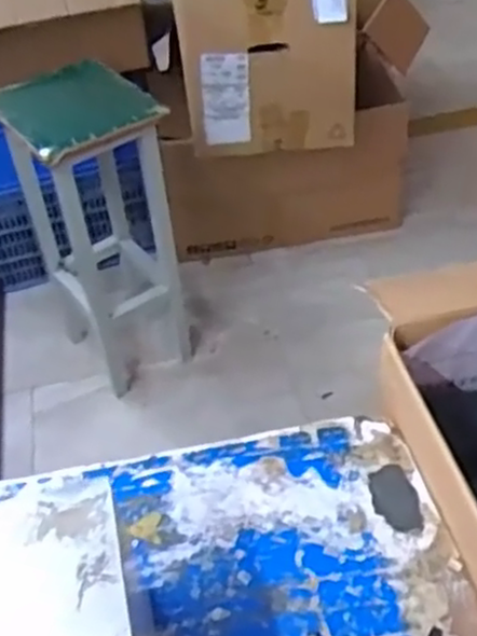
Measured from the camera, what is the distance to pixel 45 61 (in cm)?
175.8

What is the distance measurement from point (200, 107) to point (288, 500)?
123.0 cm

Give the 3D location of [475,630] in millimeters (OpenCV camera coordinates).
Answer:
(190, 251, 608)

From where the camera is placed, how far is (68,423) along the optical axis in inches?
68.73

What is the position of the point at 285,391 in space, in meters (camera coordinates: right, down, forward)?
(0.111, 0.175, 1.811)

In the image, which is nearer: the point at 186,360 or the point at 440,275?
the point at 440,275

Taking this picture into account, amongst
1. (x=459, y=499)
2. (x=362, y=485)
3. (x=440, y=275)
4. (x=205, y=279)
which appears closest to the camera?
(x=459, y=499)

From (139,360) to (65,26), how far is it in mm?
780

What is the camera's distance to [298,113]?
1.739 meters

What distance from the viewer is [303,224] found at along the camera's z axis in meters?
2.189

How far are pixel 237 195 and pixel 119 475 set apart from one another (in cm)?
145.7

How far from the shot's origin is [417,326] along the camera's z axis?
77.4 cm

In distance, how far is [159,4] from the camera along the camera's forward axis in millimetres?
2127

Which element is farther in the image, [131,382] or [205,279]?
[205,279]

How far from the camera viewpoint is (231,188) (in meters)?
2.089

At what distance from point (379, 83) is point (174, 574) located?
155.2cm

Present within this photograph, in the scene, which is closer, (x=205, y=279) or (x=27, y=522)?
(x=27, y=522)

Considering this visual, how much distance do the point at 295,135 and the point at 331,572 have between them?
129.0 centimetres

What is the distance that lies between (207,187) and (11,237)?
0.530 metres

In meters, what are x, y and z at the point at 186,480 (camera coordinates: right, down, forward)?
(-0.049, 0.154, 0.723)

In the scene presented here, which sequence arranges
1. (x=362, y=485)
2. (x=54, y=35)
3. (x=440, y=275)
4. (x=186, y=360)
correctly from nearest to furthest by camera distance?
1. (x=362, y=485)
2. (x=440, y=275)
3. (x=54, y=35)
4. (x=186, y=360)

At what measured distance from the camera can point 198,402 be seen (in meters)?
1.816

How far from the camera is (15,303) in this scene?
2.067 m
